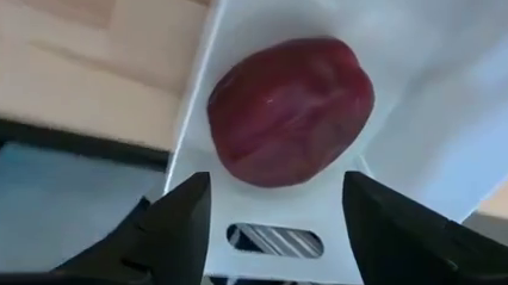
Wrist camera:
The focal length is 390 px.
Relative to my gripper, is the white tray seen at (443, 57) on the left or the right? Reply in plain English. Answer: In this image, the white tray seen at (443, 57) sits on the gripper's right.
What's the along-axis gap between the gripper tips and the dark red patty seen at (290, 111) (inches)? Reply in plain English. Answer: Counting only the direction the gripper points, the dark red patty seen at (290, 111) is ahead of the jaw tips by 2.9 inches.
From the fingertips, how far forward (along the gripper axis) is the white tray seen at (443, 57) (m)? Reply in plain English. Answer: The approach-axis offset between the TCP and the white tray seen at (443, 57) is 0.118 metres.
